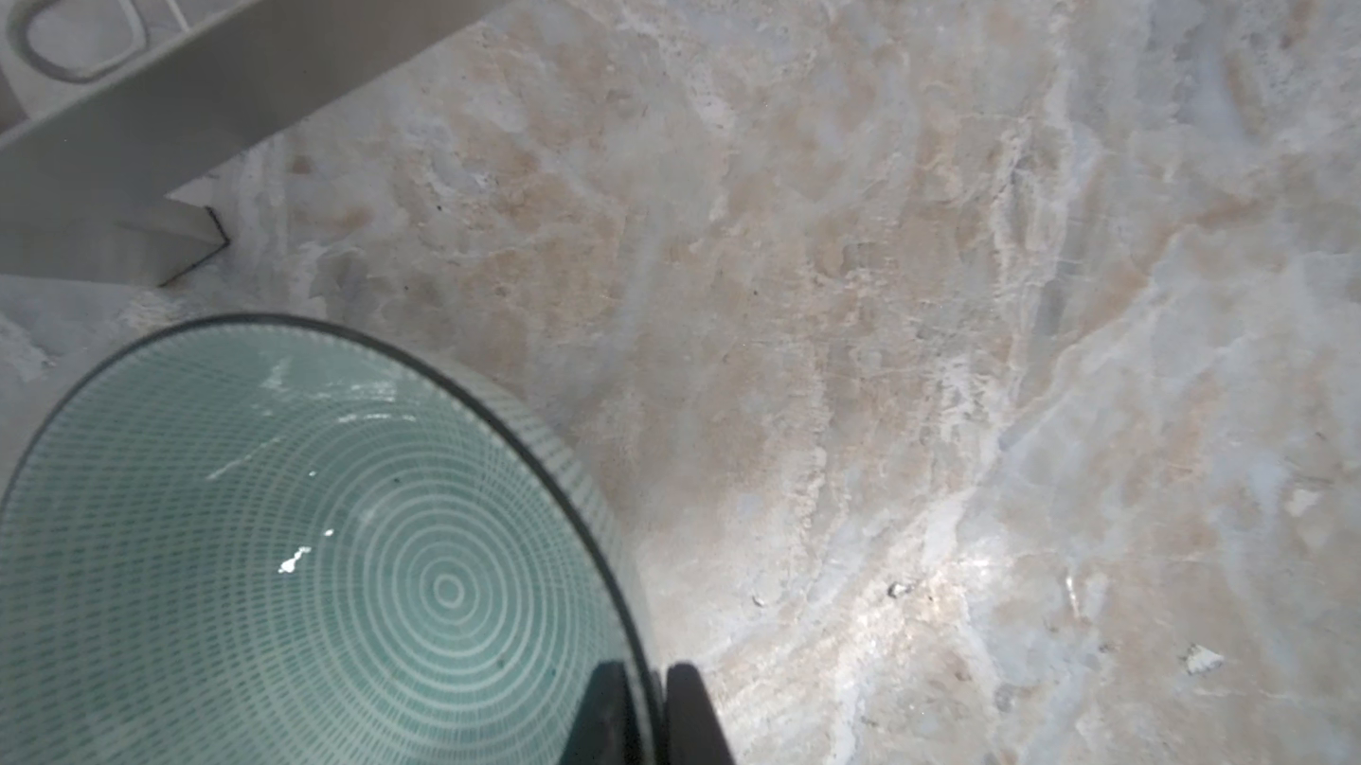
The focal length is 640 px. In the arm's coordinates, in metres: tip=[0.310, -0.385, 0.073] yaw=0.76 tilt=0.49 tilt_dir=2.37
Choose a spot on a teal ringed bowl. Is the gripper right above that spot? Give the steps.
Teal ringed bowl: at (308, 594)
Spot straight below the gripper: (653, 561)
Offset right in the image ≈ -0.071 m
Offset up in the image ≈ 0.000 m
Image right, in the arm's axes = (cos(yaw), sin(yaw)) = (cos(0.76), sin(0.76)) = (0.725, 0.689)
Image up, in the arm's axes = (-sin(yaw), cos(yaw)) = (-0.689, 0.725)
Move = offset right × image right + offset up × image up = -0.071 × (0.725, 0.689) + 0.000 × (-0.689, 0.725) = (-0.051, -0.049) m
New position = tip + move = (0.310, -0.385) + (-0.051, -0.049) = (0.259, -0.434) m
Length of the move = √((-0.051)² + (-0.049)²) = 0.071 m
Lined up (within 0.02 m)? 0.071 ≥ 0.02, so no
